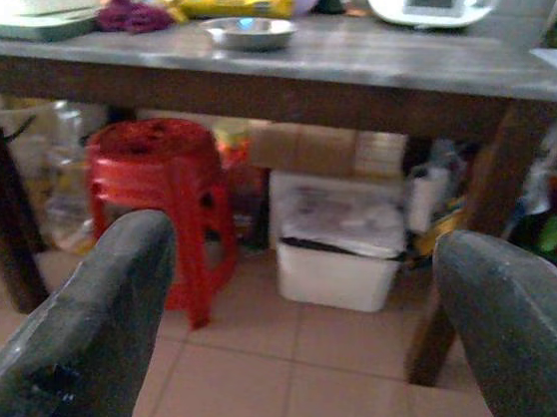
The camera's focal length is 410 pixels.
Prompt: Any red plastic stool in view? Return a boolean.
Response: true

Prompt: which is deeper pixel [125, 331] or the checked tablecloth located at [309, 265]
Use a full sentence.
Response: I don't see any checked tablecloth in this image.

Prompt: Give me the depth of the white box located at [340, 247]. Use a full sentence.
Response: The white box located at [340, 247] lies at roughly 100.9 cm from the camera.

